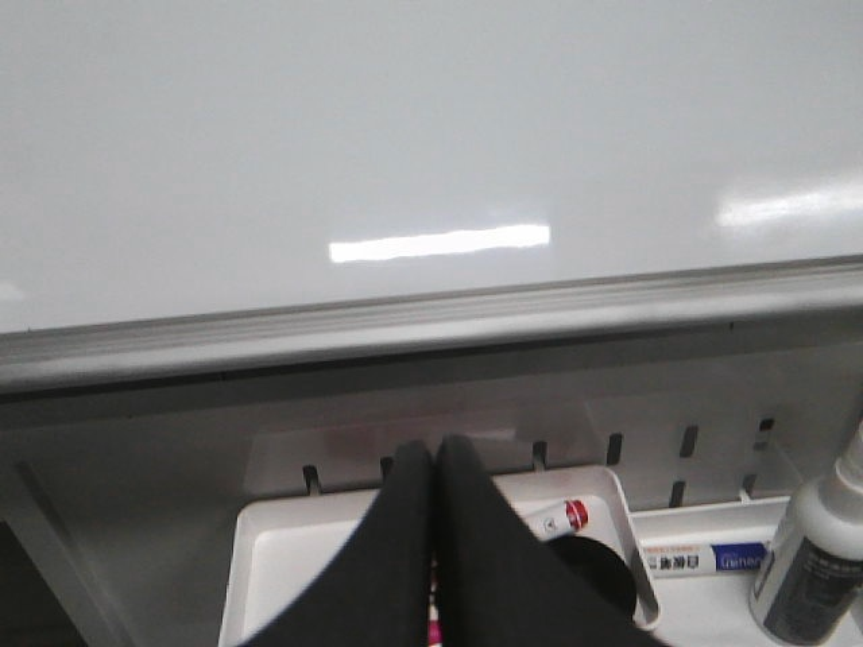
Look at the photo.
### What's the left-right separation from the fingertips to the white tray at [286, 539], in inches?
left 3.1 in

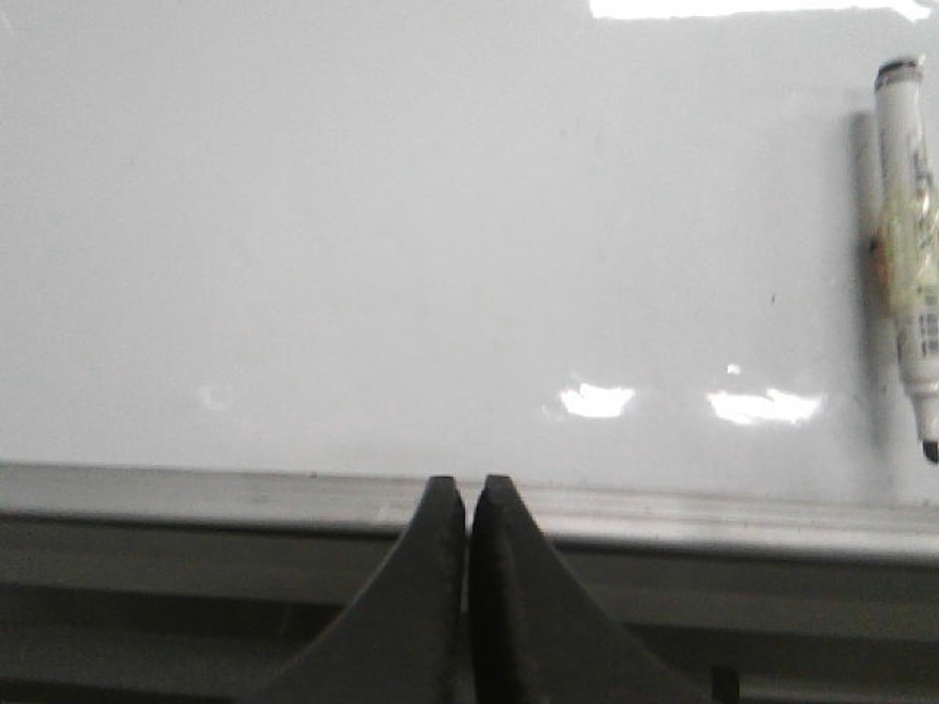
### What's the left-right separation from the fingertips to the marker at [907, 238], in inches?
right 6.0 in

